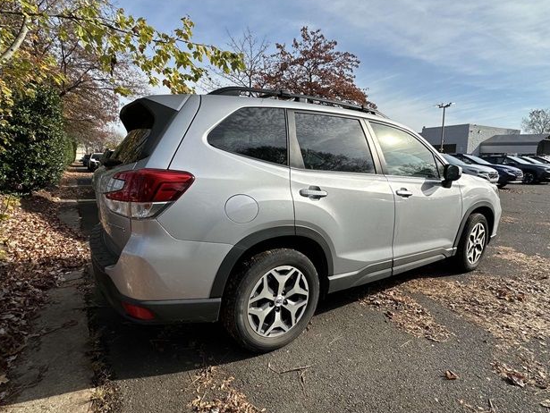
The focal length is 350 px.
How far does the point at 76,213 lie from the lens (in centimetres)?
816

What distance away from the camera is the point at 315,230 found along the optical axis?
261 centimetres

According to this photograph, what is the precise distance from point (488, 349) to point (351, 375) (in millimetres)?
1178

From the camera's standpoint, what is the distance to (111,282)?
225cm

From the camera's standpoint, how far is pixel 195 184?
2.14 meters

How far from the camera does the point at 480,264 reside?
4.74 meters

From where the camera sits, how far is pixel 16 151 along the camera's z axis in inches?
321

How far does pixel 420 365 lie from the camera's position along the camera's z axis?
2.50 meters

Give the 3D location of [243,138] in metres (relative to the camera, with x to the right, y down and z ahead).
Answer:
(-0.22, -0.48, 2.45)

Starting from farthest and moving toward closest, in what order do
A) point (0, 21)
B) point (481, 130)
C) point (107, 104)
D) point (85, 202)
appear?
point (481, 130)
point (107, 104)
point (85, 202)
point (0, 21)

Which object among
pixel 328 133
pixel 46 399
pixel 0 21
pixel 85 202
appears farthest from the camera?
pixel 85 202

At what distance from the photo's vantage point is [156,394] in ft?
7.15

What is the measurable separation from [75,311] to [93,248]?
38.9 inches

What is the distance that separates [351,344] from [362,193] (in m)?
1.22

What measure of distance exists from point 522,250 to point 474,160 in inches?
514

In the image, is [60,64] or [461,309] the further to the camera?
[60,64]

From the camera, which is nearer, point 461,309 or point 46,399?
point 46,399

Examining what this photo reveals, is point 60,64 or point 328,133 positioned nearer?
point 328,133

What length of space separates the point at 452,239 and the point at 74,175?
22.5 m

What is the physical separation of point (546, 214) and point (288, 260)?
31.9ft

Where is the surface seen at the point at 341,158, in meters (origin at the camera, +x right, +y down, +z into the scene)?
(0.56, -0.40, 2.95)

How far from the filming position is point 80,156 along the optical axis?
69.7 meters

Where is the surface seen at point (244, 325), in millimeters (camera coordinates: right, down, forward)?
(-208, 819, 2402)
